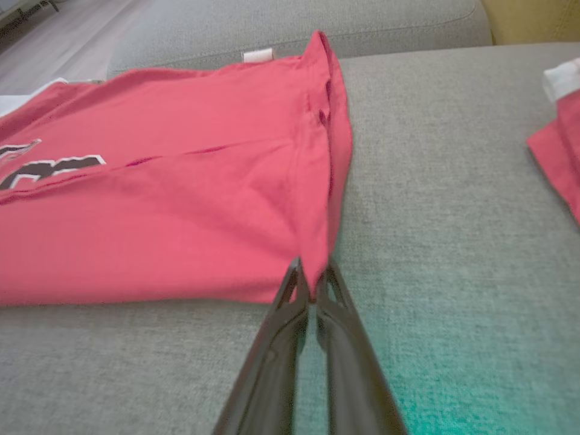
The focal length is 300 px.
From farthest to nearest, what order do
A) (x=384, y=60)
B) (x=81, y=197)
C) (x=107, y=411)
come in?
(x=384, y=60)
(x=81, y=197)
(x=107, y=411)

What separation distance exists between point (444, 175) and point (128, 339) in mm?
151

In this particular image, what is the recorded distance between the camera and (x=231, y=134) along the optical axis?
0.180m

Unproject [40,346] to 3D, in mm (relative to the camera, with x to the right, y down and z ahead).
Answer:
(-102, 53, 120)

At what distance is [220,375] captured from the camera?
0.100 meters

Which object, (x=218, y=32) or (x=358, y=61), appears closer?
(x=358, y=61)

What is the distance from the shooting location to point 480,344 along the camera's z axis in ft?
0.296

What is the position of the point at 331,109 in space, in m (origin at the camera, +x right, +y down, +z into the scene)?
(0.025, -0.065, 0.182)

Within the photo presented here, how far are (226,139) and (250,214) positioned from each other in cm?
6.6

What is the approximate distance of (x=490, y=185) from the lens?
128 mm

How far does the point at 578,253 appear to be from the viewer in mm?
102

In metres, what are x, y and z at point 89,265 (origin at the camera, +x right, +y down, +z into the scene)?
(-0.088, 0.021, 0.133)

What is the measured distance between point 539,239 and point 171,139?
196 mm

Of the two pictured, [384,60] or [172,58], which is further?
[172,58]

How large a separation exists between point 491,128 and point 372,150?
6.4 centimetres

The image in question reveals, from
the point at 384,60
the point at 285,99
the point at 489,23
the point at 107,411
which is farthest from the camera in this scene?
the point at 489,23

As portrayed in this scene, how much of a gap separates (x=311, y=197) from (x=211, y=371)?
0.075 meters

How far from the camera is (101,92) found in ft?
0.876

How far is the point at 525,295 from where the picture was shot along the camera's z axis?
9.7 cm

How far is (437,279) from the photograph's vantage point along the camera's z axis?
106 mm

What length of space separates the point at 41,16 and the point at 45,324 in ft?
10.574

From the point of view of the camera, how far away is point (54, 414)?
103 mm

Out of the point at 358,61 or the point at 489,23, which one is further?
the point at 489,23
